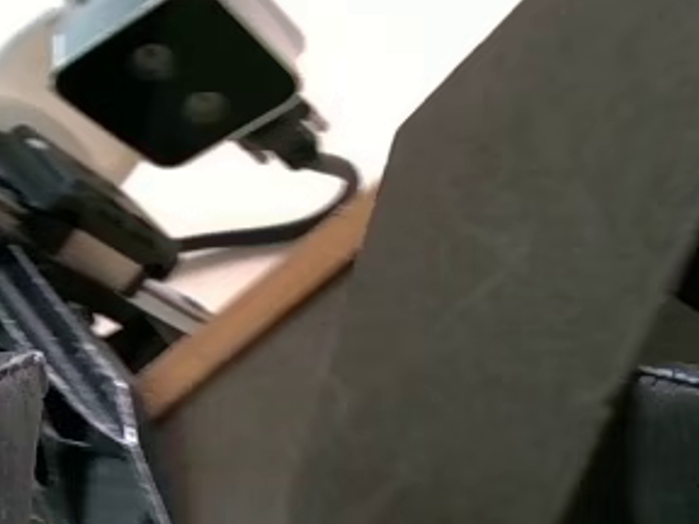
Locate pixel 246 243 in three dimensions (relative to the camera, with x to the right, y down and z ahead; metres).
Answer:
(-0.034, -0.006, 0.316)

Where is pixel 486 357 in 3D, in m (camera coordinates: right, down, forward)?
(0.016, 0.012, 0.117)

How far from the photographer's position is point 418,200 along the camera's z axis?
13.1 cm

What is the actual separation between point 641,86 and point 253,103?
3.74 inches

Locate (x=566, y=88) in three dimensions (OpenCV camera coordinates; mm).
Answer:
(25, -20, 115)

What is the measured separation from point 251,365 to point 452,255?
0.065 meters

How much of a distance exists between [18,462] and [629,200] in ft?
0.228

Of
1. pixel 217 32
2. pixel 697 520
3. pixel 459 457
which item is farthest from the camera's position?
pixel 217 32

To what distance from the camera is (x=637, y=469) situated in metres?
0.096

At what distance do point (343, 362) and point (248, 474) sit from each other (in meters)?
0.034

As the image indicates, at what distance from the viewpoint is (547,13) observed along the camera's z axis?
11.9cm

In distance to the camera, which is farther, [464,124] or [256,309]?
[256,309]

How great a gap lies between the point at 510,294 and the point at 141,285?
0.338 ft

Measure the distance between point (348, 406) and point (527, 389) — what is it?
0.032m

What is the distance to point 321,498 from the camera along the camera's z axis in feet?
0.447

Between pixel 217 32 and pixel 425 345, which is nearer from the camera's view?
pixel 425 345

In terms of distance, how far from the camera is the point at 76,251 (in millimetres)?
186

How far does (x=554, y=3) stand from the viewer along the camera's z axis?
0.118m

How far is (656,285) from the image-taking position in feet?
0.336

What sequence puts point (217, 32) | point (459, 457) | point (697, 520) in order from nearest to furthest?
point (697, 520)
point (459, 457)
point (217, 32)

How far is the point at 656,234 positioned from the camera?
4.07 inches

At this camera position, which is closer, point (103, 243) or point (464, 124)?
point (464, 124)

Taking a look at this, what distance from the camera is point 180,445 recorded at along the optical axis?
0.173 meters
